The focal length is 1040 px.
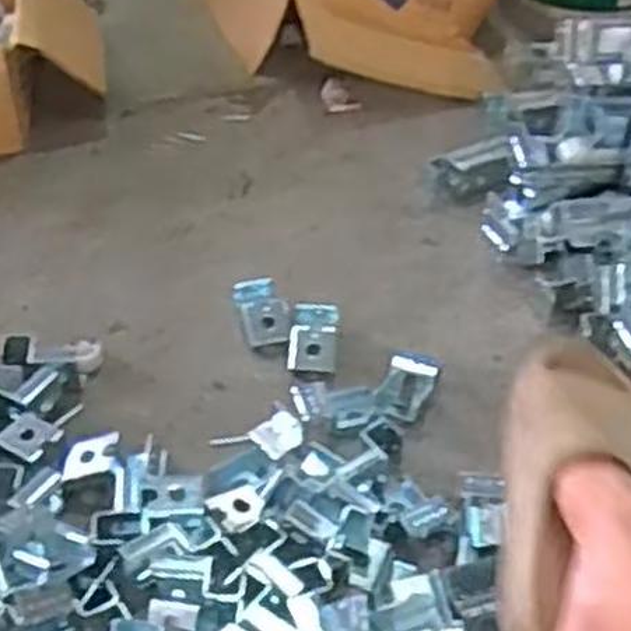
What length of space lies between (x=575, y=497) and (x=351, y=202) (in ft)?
2.17

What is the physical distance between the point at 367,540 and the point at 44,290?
1.689 feet

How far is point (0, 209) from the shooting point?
4.250 ft

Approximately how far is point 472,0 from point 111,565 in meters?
1.03

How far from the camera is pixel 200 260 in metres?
1.21

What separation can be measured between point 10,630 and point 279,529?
0.768ft

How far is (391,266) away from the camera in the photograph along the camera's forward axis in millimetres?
1219

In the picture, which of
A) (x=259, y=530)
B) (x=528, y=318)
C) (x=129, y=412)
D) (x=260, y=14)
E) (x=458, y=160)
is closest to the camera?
(x=259, y=530)

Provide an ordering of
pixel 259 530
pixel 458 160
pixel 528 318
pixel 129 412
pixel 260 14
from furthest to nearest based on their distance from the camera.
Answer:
pixel 260 14, pixel 458 160, pixel 528 318, pixel 129 412, pixel 259 530

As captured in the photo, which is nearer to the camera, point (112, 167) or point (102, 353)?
point (102, 353)

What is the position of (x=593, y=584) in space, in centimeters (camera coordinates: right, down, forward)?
(18.0, 17.4, 67.1)

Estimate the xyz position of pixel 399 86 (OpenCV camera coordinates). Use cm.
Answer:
(11.4, -31.3, 146.5)

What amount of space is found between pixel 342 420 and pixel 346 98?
60.3 centimetres

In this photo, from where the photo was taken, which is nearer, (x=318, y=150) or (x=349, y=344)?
(x=349, y=344)

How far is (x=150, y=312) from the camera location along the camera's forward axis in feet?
3.76

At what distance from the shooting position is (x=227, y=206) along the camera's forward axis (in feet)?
4.27

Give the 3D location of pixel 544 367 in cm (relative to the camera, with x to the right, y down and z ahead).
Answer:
(17.5, 4.0, 80.2)

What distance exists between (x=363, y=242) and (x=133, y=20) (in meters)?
0.67

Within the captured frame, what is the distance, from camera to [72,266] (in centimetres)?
120.2

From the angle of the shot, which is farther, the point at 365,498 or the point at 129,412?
the point at 129,412

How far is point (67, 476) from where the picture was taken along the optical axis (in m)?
0.93

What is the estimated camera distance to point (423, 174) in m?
1.31

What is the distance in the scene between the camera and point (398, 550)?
35.45 inches
